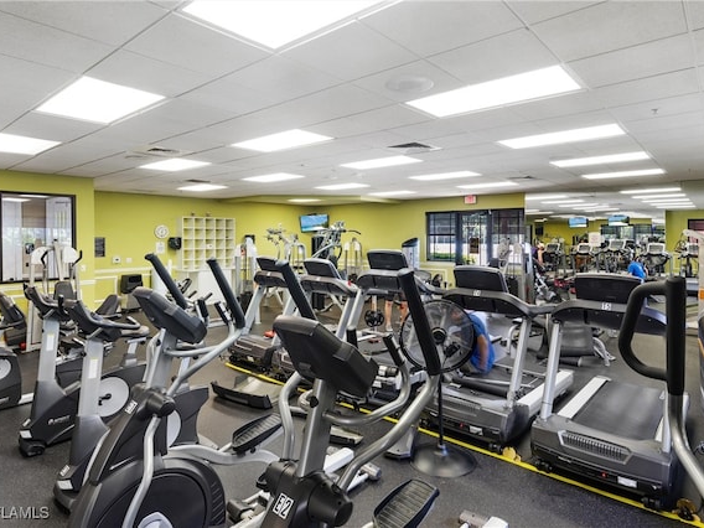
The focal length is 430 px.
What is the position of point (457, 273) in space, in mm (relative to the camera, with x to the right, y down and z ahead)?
(809, 71, 3250)

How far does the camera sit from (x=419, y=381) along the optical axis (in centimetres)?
392

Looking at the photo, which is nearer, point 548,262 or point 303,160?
point 303,160

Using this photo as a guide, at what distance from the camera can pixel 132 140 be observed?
4655 mm

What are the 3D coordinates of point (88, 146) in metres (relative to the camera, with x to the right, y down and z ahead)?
(-2.97, -1.32, 4.89)

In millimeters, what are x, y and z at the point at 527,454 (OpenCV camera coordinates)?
(1246, 1350, 3014)

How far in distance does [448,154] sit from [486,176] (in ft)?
6.95

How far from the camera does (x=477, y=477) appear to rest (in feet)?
8.91

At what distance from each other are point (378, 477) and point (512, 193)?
27.0ft

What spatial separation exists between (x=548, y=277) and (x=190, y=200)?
327 inches

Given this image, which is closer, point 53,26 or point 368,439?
point 53,26

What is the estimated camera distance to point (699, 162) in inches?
229

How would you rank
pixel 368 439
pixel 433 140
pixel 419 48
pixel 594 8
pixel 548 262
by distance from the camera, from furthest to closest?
pixel 548 262
pixel 433 140
pixel 368 439
pixel 419 48
pixel 594 8

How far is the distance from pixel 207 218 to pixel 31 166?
15.5 ft

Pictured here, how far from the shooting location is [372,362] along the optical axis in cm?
132

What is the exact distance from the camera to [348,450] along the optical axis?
2.87 m

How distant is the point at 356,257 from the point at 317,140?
239 inches

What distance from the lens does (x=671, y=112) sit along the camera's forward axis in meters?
3.62

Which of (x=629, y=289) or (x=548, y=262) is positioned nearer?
(x=629, y=289)

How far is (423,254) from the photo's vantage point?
11.1 m

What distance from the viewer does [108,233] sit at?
29.9ft

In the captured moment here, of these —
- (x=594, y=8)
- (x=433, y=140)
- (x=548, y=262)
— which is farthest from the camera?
(x=548, y=262)

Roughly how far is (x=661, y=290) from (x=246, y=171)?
6.37m
